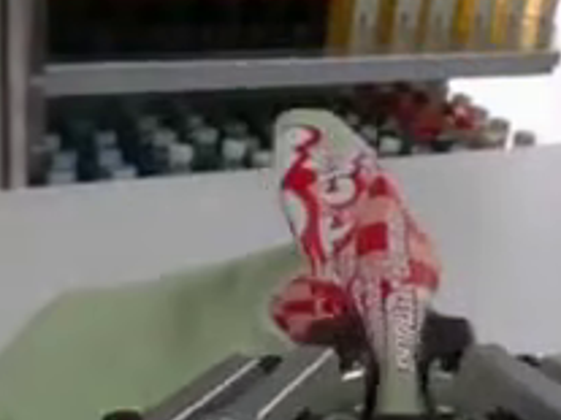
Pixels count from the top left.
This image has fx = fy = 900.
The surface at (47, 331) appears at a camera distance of 43.2 centimetres.
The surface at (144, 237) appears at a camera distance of 55.9 centimetres.
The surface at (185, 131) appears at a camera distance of 135.2 centimetres.
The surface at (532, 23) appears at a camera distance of 145.8 centimetres.
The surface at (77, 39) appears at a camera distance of 113.4 centimetres.
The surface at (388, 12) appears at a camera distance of 132.4 centimetres.
